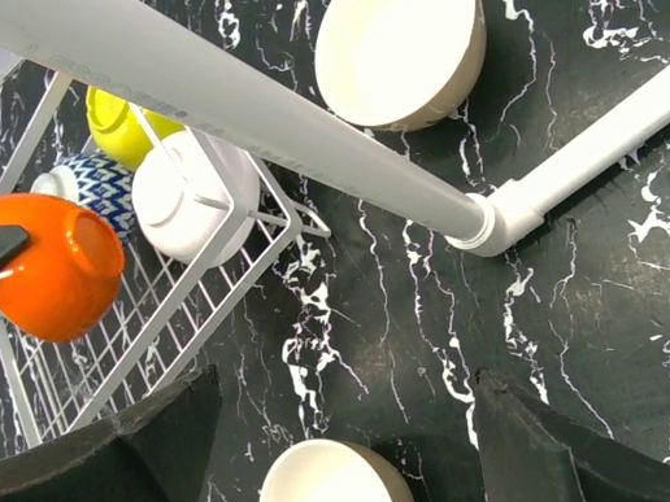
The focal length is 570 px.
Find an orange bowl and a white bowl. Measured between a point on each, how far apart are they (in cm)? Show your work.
Orange bowl: pixel (52, 291), depth ≈ 37.9 cm
White bowl: pixel (400, 51), depth ≈ 35.5 cm
Offset across the image ≈ 27.9 cm
Depth offset = 37.9 - 35.5 = 2.4 cm
Distance = sqrt(offset across the image^2 + depth offset^2) = sqrt(27.9^2 + 2.4^2) = 28.0 cm
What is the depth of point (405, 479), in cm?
40.0
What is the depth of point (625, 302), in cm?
32.7
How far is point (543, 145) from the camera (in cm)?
35.8
